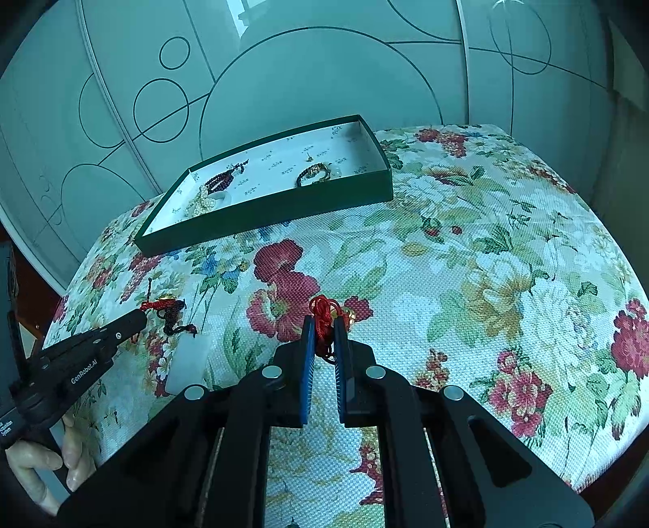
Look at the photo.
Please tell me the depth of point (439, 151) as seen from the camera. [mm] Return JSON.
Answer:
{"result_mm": 295}
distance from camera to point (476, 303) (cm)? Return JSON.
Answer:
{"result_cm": 14.7}
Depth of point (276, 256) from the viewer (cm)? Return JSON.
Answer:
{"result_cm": 22.5}
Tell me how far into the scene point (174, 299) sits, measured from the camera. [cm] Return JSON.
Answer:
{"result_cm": 21.7}
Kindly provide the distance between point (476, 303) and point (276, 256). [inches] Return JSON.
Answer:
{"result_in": 6.7}
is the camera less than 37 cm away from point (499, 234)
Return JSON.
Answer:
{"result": true}
